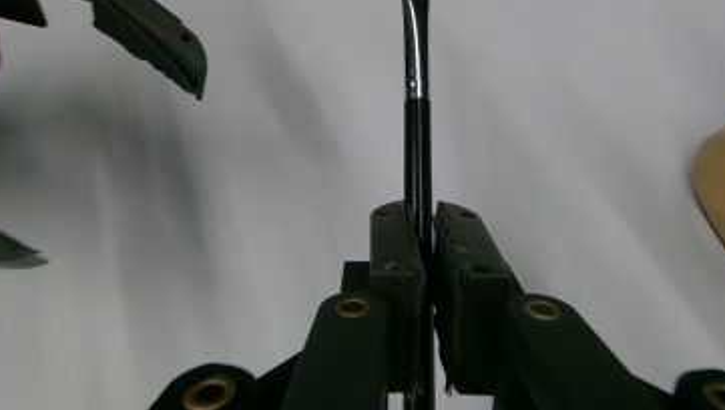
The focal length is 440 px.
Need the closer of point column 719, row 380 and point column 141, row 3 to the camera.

Should be point column 719, row 380.

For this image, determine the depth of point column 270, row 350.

It's 0.174 m away.

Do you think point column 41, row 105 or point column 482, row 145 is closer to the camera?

It looks like point column 482, row 145 is nearer.

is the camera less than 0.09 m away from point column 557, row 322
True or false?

True

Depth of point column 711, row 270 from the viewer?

About 0.165 m.

